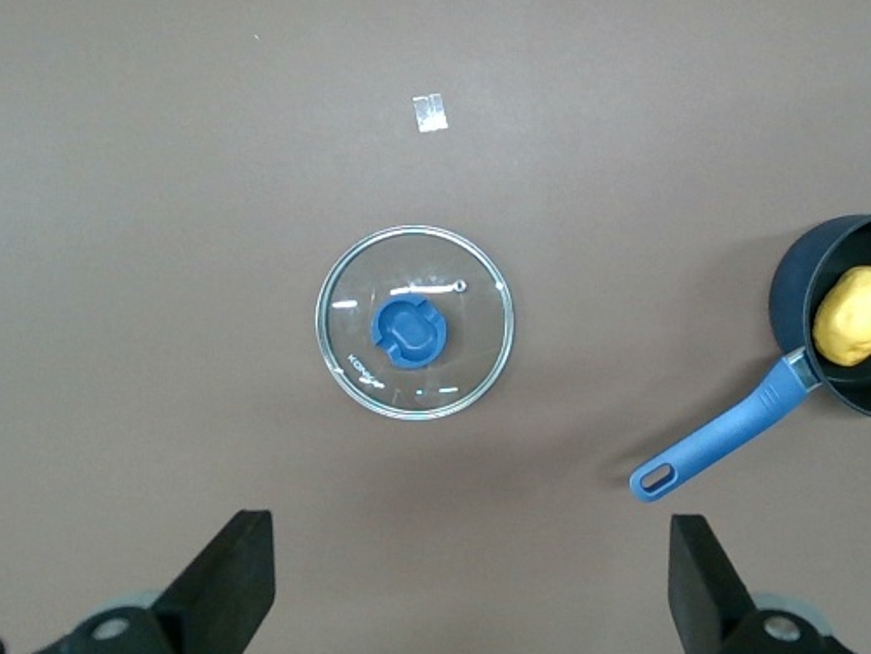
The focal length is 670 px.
1. If x were measured leftward from the right edge, which of the handle and the image centre would have the higher x, the centre or the object?
the centre
2. Moving the handle only sideways to close the gap with the blue knob, does it go left or right?
left
